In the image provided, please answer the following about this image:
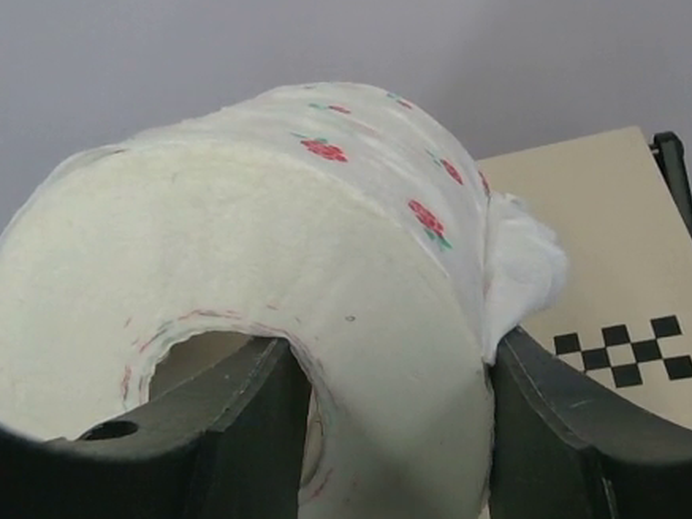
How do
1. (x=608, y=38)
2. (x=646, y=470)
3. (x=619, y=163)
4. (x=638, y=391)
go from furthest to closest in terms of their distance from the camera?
(x=608, y=38)
(x=619, y=163)
(x=638, y=391)
(x=646, y=470)

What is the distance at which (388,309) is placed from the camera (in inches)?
4.32

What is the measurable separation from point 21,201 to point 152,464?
2.751 ft

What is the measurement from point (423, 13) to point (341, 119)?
46.6cm

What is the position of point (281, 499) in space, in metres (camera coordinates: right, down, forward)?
(-0.011, 0.040, 0.104)

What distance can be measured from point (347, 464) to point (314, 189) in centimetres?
5.4

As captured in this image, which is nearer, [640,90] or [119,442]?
[119,442]

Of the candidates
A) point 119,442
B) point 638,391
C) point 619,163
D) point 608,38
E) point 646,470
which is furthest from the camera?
point 608,38

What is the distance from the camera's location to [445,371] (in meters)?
0.112

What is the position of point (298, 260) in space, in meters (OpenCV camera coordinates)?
(-0.008, 0.000, 0.110)

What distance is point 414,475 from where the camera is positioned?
119 mm

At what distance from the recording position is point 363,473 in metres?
0.121

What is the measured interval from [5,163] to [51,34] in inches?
7.98

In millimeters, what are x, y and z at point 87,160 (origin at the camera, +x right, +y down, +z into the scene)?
(-46, -18, 113)

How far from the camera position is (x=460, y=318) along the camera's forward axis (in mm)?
109

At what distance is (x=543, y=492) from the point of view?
0.248 feet

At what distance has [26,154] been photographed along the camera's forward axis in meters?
0.734

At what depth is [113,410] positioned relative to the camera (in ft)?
0.423

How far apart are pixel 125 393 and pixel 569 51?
0.548m

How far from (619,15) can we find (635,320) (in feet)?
1.155

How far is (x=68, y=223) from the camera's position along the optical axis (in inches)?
4.57

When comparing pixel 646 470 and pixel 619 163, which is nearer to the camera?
pixel 646 470

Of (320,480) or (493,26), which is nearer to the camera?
(320,480)
